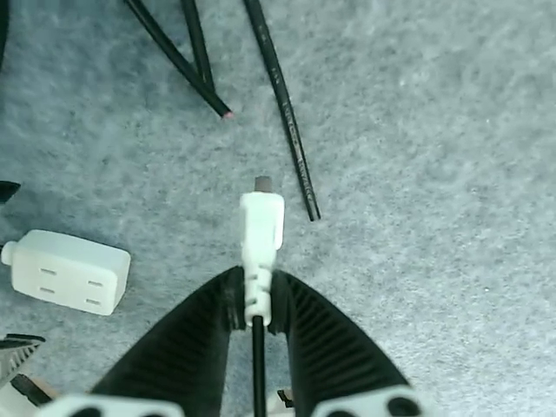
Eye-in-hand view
- What's the distance from my viewpoint to the plug at (x=261, y=228) (meters)? A rough figure will do.
= 0.13
- Which has the larger depth value, point (x=6, y=256) or point (x=366, y=71)?
= point (x=6, y=256)
- Distance of point (x=334, y=345) from the lens (meters)? A rough figure will do.
= 0.09
- How far does the camera sit from point (x=445, y=32) (meters)? A rough figure will do.
= 0.15
- Estimate the distance from the camera to point (x=435, y=19). [meters] A rough figure will do.
= 0.15
- How far is point (x=41, y=244) from me, looking through this camera (meters)? A rough figure will do.
= 0.18
- How far into the scene is point (x=466, y=208), counting from the camera (meters)? A rough figure will do.
= 0.19
- If you measured straight from point (x=445, y=32) to the plug at (x=261, y=228) with a ruler, what would you get (meters)? A rough figure will do.
= 0.11
